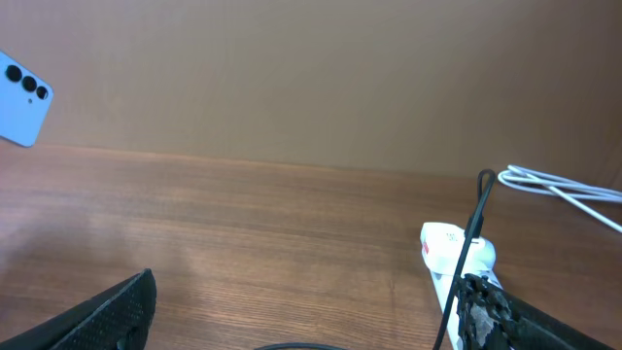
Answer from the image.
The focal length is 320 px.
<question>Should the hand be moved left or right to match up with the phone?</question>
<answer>left</answer>
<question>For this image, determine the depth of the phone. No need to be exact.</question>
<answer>roughly 294 mm</answer>
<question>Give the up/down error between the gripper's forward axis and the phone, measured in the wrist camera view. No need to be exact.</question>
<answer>up: 18 mm</answer>
